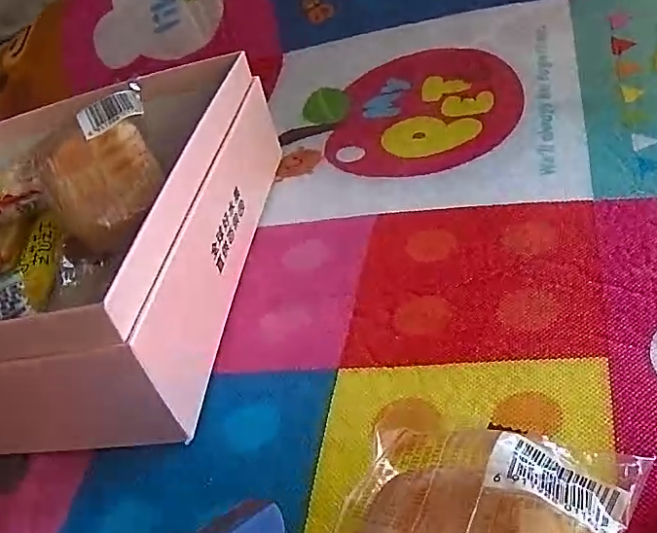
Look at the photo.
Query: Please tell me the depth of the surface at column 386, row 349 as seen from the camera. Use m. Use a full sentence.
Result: The z-distance from the camera to the surface at column 386, row 349 is 0.27 metres.
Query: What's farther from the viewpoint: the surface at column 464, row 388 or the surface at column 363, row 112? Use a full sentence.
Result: Of the surface at column 464, row 388 and the surface at column 363, row 112, the camera is farther from the surface at column 363, row 112.
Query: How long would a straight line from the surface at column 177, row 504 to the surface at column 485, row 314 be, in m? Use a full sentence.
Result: The 3D distance between the surface at column 177, row 504 and the surface at column 485, row 314 comes to 0.14 metres.
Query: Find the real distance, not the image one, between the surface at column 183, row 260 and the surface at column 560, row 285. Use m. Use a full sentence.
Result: As the crow flies, the surface at column 183, row 260 to the surface at column 560, row 285 is 0.15 metres.
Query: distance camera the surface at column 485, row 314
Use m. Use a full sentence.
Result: Measured from the camera, the surface at column 485, row 314 is 0.27 metres away.
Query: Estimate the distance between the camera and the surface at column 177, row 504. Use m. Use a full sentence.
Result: In camera coordinates, the surface at column 177, row 504 has a depth of 0.25 metres.
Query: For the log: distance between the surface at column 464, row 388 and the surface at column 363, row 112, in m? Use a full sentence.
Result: distance from the surface at column 464, row 388 to the surface at column 363, row 112 is roughly 0.23 metres
